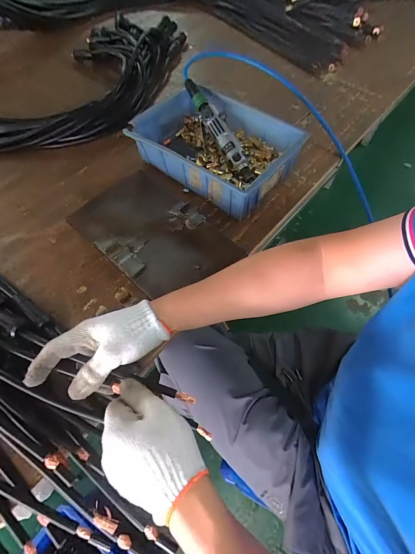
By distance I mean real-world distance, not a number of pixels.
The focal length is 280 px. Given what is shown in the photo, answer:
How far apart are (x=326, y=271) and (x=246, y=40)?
81.0 cm

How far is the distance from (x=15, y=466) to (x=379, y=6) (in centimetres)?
145.5

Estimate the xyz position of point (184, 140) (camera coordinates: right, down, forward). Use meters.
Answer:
(-0.052, -0.307, 0.622)

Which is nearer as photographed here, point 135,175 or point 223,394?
point 223,394

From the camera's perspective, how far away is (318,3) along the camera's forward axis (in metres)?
0.79

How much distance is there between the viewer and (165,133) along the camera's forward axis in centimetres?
60.7

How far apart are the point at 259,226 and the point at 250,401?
1.025 ft

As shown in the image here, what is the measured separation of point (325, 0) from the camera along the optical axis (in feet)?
2.61

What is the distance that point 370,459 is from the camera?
10.86 inches

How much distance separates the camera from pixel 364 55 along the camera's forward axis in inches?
32.33

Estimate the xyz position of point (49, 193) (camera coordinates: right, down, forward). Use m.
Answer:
(-0.324, -0.172, 0.568)

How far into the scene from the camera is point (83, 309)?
443 mm

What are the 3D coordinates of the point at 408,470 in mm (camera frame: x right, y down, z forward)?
(165, 159, 228)

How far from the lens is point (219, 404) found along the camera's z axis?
1.530ft

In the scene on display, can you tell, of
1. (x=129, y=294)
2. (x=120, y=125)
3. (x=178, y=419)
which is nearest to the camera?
(x=178, y=419)

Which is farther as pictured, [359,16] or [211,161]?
[359,16]

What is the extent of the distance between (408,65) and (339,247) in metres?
0.84

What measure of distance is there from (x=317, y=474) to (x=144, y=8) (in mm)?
1410

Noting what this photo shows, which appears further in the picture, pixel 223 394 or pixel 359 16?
pixel 359 16

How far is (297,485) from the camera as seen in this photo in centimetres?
40.5

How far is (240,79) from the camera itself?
72.7cm

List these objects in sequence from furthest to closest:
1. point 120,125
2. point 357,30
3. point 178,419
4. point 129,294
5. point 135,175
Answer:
point 357,30
point 120,125
point 135,175
point 129,294
point 178,419

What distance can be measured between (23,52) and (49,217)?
2.228 feet
